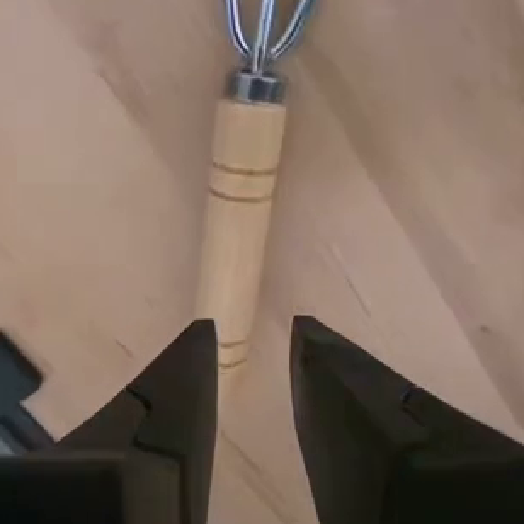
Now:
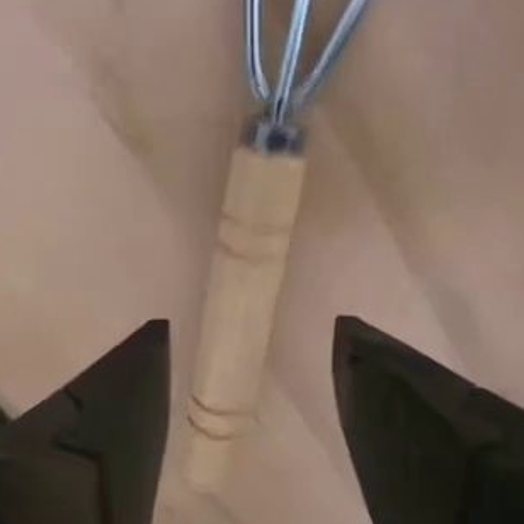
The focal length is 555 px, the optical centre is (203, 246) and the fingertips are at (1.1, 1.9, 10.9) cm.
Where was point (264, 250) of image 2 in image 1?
[252, 192]
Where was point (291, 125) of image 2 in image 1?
[271, 75]
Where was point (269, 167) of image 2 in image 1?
[252, 115]
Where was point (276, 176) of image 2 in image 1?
[259, 122]
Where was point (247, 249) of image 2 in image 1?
[237, 192]
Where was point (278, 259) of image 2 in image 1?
[265, 199]
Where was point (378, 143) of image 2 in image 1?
[352, 89]
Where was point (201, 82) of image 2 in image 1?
[187, 44]
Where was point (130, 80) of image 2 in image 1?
[123, 46]
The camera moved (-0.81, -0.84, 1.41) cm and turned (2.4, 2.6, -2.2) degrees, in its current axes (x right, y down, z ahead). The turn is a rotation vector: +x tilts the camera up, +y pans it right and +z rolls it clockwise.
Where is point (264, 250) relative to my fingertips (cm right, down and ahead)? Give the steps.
Same point in image 1: (252, 192)
Lens distortion: small
With the camera's turn undone = (252, 192) rotated by (-2.4, -2.6, 2.2) degrees = (228, 217)
Shift in x = 228 - 264 = -36 px
Pixels from centre = 228 - 203 = 25 px
Depth = (focal length * move right - pixels from centre * move ahead) / shift = (555 * (-0.81) - 25 * 1.41) / (-36) = (-449.55 - 35.25) / (-36) = -484.8 / (-36) = 13.5 cm
Right of the camera = (x - centre x) * depth / focal length = (264 - 203) * 13.5 / 555 = 1.5 cm
Down from the camera = (y - centre y) * depth / focal length = (250 - 246) * 13.5 / 555 = 0.1 cm
Offset = (right, down, depth) - fingertips = (1.5, 0.1, 13.5) - (1.1, 1.9, 10.9) = (0.4, -1.8, 2.6) cm
Would the fingertips close on that exact spot? no
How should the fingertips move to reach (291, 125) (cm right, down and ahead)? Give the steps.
Same point in image 1: (271, 75)
Lens distortion: small
With the camera's turn undone = (271, 75) rotated by (-2.4, -2.6, 2.2) degrees = (251, 103)
Shift in x = 251 - 291 = -40 px
Pixels from centre = 251 - 203 = 48 px
Depth = (focal length * move right - pixels from centre * move ahead) / shift = (555 * (-0.81) - 48 * 1.41) / (-40) = (-449.55 - 67.68) / (-40) = -517.23 / (-40) = 12.9 cm
Right of the camera = (x - centre x) * depth / focal length = (291 - 203) * 12.9 / 555 = 2.0 cm
Down from the camera = (y - centre y) * depth / focal length = (125 - 246) * 12.9 / 555 = -2.8 cm
Offset = (right, down, depth) - fingertips = (2.0, -2.8, 12.9) - (1.1, 1.9, 10.9) = (0.9, -4.7, 2.0) cm
Would the fingertips close on that exact spot? no
